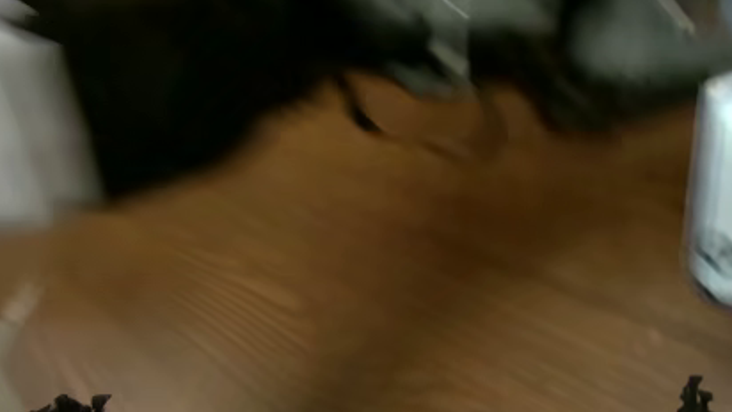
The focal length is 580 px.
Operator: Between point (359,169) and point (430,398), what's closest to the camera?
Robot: point (430,398)
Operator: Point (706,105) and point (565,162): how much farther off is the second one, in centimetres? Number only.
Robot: 22
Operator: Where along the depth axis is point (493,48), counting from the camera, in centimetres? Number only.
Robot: 19
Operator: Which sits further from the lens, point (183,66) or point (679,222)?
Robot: point (679,222)
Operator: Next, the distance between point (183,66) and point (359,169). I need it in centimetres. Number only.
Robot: 33
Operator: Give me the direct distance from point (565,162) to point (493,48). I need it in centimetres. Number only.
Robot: 22
